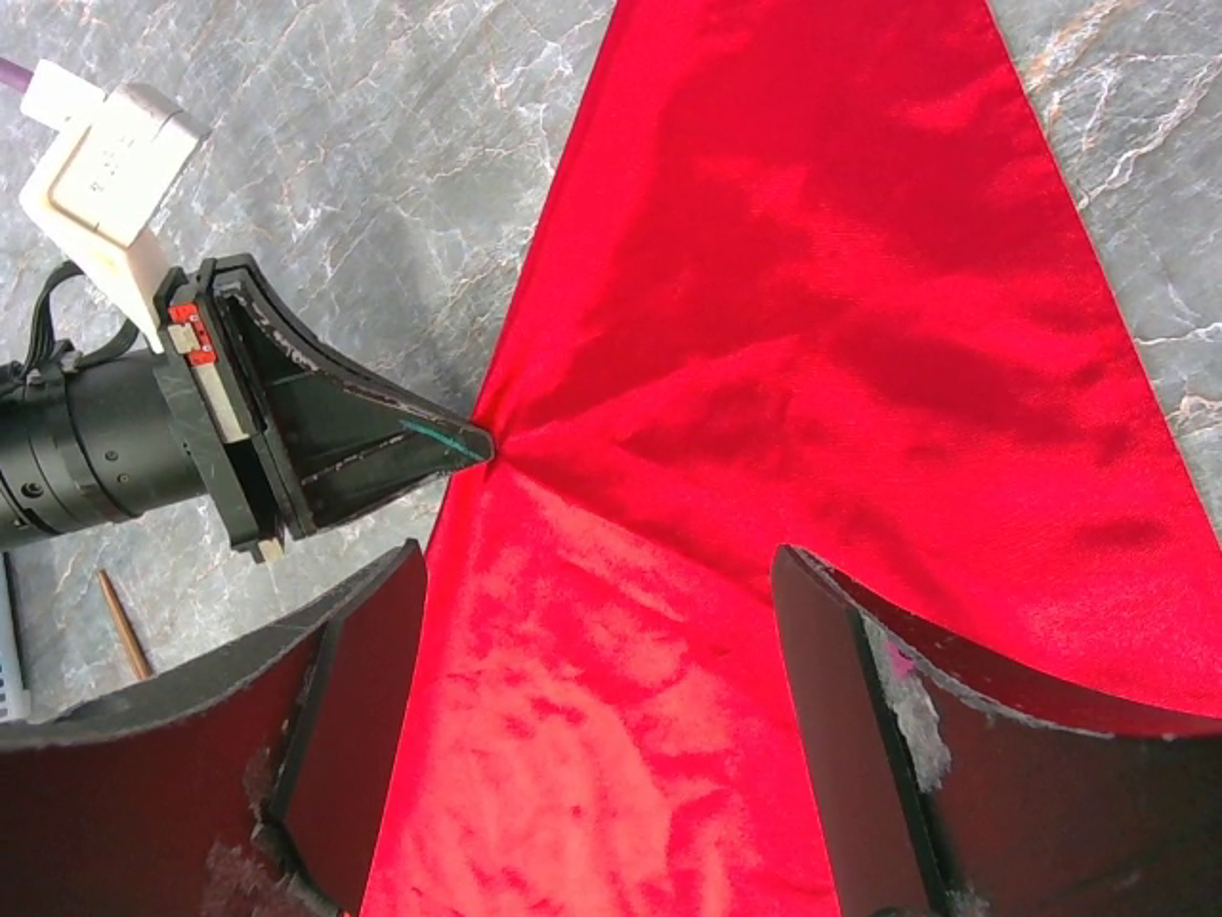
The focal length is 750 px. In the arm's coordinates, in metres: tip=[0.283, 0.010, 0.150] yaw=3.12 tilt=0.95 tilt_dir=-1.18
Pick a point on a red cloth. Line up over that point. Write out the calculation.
Red cloth: pixel (812, 316)
Where the gripper would land: (786, 507)
Offset right in the image ≈ 0.011 m
Offset up in the image ≈ 0.067 m
Image right, in the arm's axes = (cos(yaw), sin(yaw)) = (cos(3.12), sin(3.12)) = (-1.000, 0.022)
Image up, in the arm's axes = (-sin(yaw), cos(yaw)) = (-0.022, -1.000)
Move = offset right × image right + offset up × image up = 0.011 × (-1.000, 0.022) + 0.067 × (-0.022, -1.000) = (-0.012, -0.067) m
Target = tip + move = (0.283, 0.010) + (-0.012, -0.067) = (0.271, -0.057) m
Distance to move = √((-0.012)² + (-0.067)²) = 0.068 m
Lined up before the move (within 0.02 m)? 0.068 ≥ 0.02, so no
